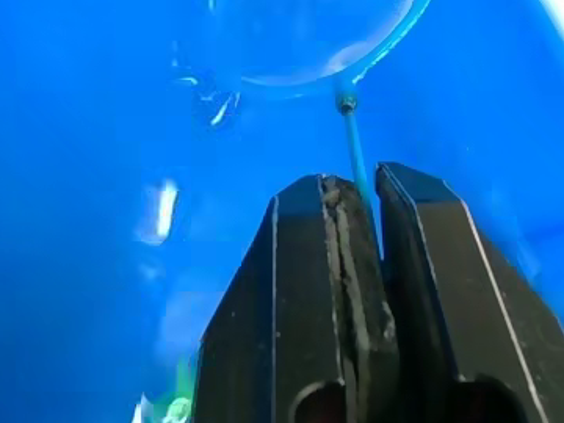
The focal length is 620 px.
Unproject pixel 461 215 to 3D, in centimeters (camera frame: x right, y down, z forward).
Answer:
(2.1, 0.0, 7.2)

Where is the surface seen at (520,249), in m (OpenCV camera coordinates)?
(0.084, 0.013, 0.212)

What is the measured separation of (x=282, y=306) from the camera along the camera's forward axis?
0.064 metres

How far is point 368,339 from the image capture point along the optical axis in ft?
0.206

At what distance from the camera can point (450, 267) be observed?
6.6 centimetres

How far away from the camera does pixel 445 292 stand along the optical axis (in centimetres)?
6.3

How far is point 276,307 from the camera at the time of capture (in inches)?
2.52

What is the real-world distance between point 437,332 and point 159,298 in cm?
12.5

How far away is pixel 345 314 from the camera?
0.215 feet

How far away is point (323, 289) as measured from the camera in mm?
65

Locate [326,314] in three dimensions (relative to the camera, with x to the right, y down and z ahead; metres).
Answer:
(0.005, 0.010, 0.062)

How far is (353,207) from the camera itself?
3.10 inches

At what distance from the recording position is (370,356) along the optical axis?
6.2 cm

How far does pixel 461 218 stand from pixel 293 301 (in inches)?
0.90
